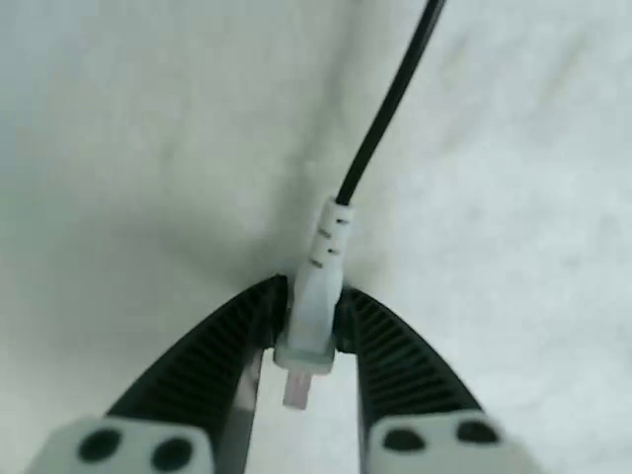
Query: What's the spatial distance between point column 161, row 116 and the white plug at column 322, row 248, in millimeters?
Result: 56 mm
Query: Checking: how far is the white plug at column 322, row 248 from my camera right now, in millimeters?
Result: 119 mm
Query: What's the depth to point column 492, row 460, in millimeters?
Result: 70 mm
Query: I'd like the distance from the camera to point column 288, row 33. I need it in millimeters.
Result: 113 mm
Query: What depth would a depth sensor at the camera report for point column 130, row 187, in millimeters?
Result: 128 mm
